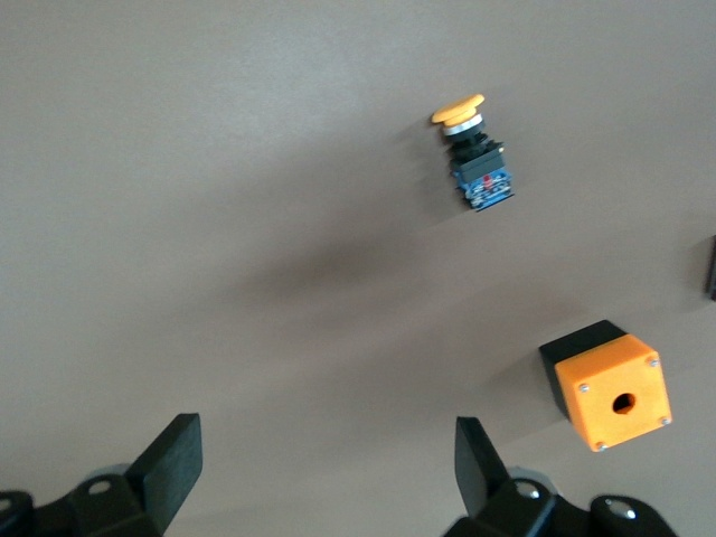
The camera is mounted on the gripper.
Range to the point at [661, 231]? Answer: about 381 mm
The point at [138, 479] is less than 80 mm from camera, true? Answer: no
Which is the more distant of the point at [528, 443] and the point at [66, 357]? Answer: the point at [528, 443]
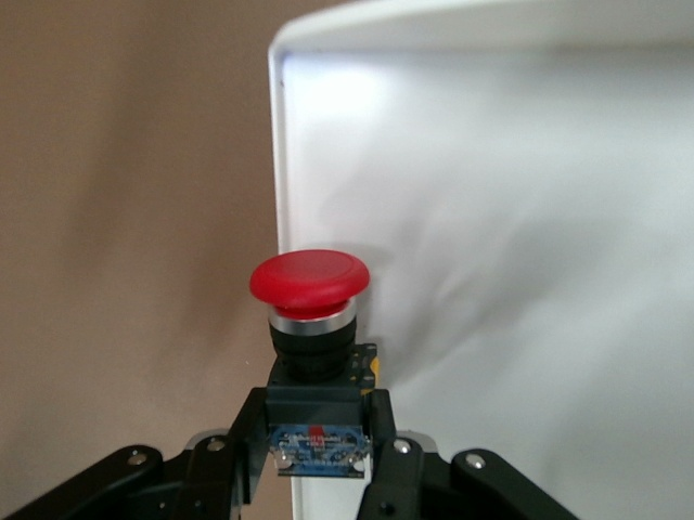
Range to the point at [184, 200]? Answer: about 321 mm
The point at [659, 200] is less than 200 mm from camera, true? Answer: yes
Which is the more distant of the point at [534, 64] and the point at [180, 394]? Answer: the point at [180, 394]
